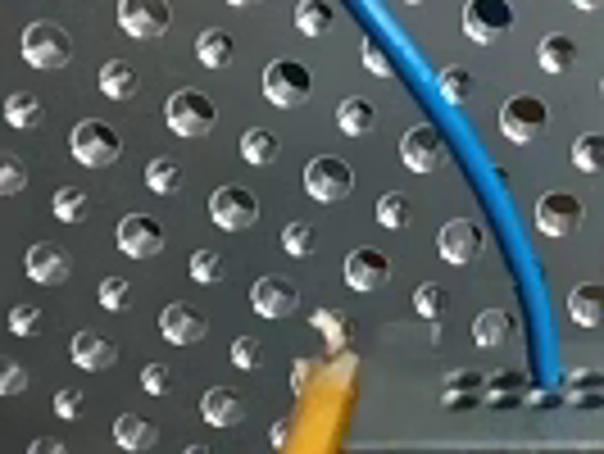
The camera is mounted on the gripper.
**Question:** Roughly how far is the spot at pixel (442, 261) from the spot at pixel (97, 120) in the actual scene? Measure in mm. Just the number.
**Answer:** 70

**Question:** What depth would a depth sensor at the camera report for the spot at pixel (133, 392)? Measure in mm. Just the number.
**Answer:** 293

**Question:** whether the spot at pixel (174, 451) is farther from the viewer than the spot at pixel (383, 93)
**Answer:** yes

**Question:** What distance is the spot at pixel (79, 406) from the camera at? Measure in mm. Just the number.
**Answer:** 300

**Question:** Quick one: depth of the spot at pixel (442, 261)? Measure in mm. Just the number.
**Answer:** 265

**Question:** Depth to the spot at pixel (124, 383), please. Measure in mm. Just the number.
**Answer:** 293

